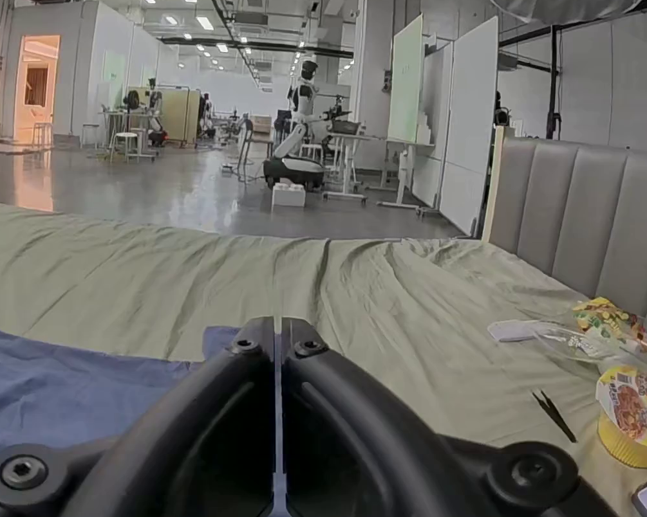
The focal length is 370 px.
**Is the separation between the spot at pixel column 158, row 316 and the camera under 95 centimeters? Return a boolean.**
True

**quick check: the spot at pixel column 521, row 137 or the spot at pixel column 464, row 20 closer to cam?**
spot at pixel column 521, row 137

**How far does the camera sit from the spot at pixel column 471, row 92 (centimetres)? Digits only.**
272

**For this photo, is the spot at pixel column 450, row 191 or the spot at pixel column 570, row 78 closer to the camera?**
spot at pixel column 450, row 191

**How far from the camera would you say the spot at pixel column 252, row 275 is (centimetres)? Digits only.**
77

